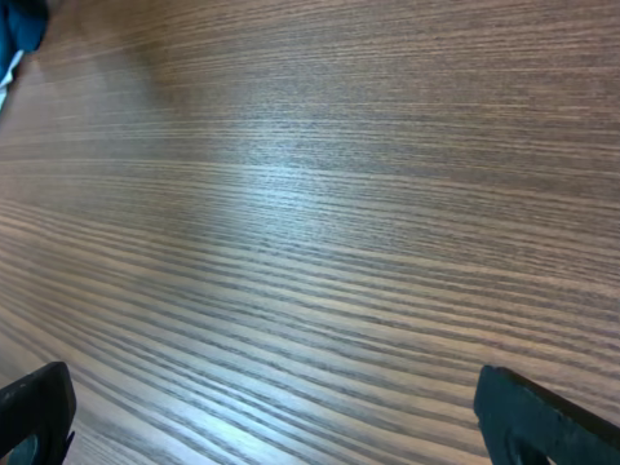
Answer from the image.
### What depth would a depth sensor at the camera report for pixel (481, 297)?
I'd estimate 17.0 cm.

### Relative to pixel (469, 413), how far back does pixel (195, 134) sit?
by 8.0 cm

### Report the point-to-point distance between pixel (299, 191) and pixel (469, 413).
Just about 12.3 cm.

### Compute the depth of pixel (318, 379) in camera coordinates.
Roughly 20.1 cm.

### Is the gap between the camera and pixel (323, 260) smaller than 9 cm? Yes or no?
No

